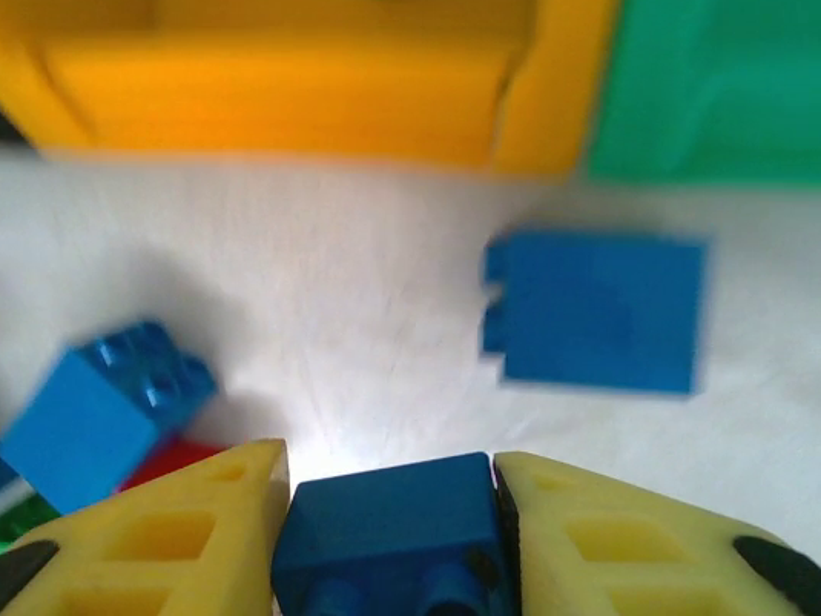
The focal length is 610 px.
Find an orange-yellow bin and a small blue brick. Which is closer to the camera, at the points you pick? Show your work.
Orange-yellow bin: pixel (131, 16), depth: about 15.3 cm
Small blue brick: pixel (594, 309), depth: about 12.0 cm
Compare the depths: 12.0 < 15.3
Answer: small blue brick
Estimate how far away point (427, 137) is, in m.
0.12
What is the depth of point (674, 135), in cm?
10.2
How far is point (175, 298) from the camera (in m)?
0.17
